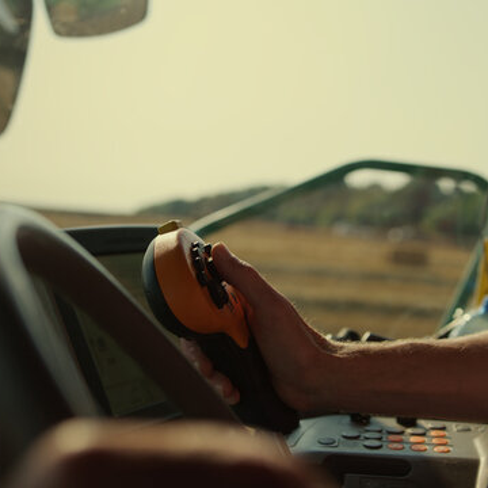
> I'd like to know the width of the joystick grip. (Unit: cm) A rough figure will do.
6 cm
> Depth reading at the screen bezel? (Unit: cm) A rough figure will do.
104 cm
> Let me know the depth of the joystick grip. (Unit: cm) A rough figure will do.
94 cm
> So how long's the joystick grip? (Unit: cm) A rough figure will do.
19 cm
